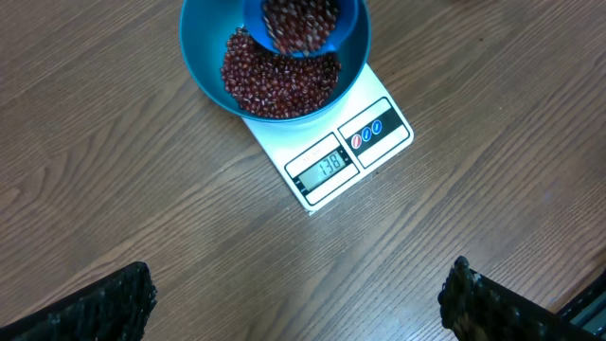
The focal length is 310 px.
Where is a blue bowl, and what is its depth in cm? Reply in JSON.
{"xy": [211, 17], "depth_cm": 30.2}
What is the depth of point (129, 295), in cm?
8.3
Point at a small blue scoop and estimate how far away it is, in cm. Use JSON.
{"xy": [342, 29], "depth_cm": 25.6}
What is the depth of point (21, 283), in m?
0.338
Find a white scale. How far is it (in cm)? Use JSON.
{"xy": [327, 150], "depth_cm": 34.5}
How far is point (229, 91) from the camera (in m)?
0.317
